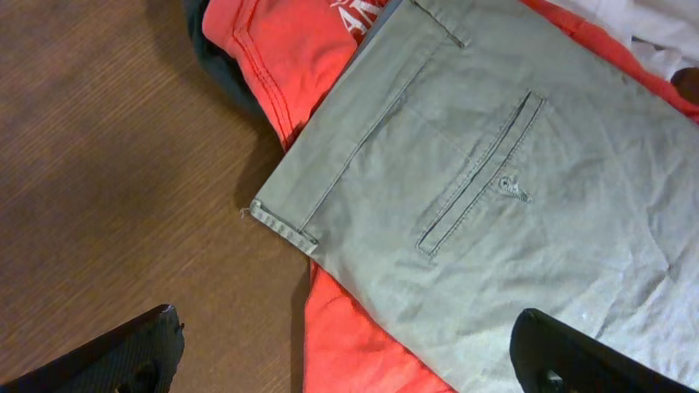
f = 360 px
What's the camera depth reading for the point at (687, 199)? Approximately 10.0 inches
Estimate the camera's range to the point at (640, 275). Approximately 9.7 inches
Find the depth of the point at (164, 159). Approximately 9.8 inches
